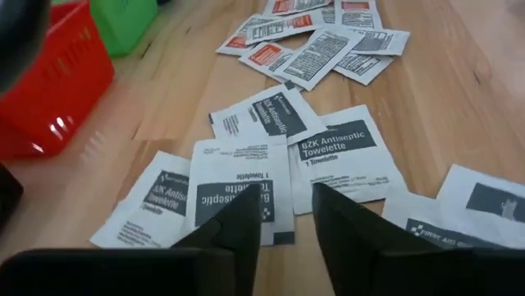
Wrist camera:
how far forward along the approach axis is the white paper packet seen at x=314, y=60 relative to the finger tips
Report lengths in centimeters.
Approx. 9.0 cm.
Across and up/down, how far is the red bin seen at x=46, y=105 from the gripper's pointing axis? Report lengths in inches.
Aligning the claw with the red bin seen at x=46, y=105 in the gripper's own frame takes 5.7 in to the left and 1.0 in up.
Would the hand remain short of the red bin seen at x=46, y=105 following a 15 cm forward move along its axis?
No
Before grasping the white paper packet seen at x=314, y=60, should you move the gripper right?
Yes
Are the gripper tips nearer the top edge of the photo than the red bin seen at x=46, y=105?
No.
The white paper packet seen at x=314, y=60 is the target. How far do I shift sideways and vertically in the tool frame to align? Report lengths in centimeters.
The gripper should go 2.3 cm to the right and 5.1 cm up.
